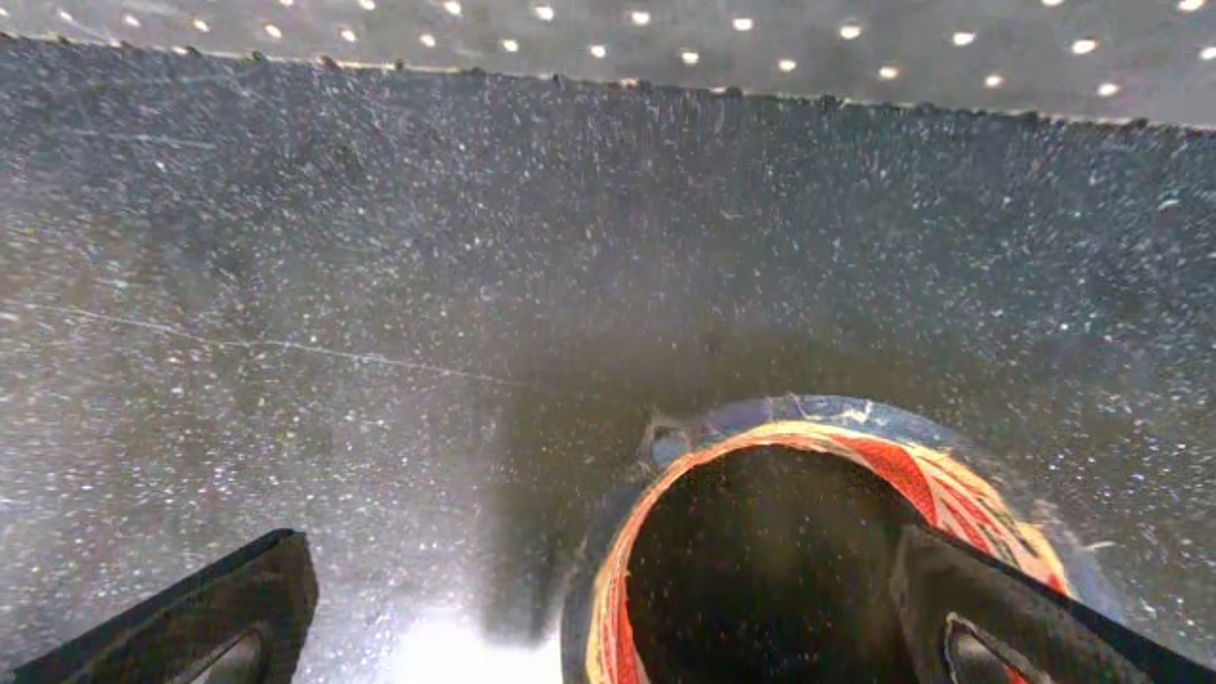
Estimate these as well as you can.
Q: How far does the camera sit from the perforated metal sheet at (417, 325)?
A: Around 18 cm.
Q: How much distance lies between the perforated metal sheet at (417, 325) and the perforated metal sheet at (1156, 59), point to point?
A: Around 20 cm.
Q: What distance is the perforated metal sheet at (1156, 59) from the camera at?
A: Around 15 cm.
